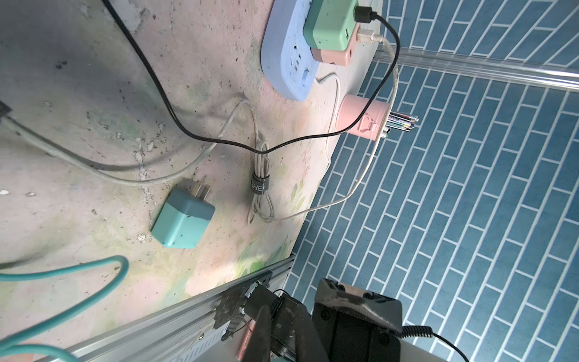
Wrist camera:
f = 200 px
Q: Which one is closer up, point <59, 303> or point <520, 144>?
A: point <59, 303>
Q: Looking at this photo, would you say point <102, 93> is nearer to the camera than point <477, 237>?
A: yes
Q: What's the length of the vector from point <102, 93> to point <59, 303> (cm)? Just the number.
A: 14.0
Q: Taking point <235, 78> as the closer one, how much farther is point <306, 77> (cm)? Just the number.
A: 5.2
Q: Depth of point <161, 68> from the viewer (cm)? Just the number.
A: 14.3
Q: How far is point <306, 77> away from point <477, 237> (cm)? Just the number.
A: 62.1
